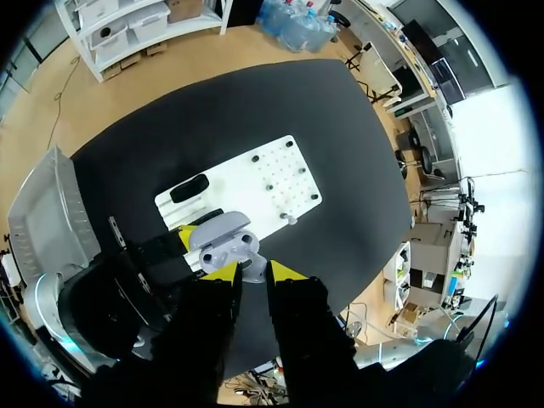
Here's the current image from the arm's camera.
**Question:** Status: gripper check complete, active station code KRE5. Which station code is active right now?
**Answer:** KRE5

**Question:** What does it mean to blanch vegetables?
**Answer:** Boil briefly, then chill in ice water

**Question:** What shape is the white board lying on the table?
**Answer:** Roughly rectangular

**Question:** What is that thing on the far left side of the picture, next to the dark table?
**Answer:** It is a grey plastic bin.

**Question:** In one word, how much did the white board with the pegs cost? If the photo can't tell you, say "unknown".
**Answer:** Unknown

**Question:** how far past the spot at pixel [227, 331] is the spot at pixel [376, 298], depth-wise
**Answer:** Measured from the camera, the spot at pixel [376, 298] sits behind the spot at pixel [227, 331] by 1.288 metres.

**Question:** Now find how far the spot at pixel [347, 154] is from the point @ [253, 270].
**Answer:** The vector from the point @ [253, 270] to the spot at pixel [347, 154] has a length of 0.408 metres.

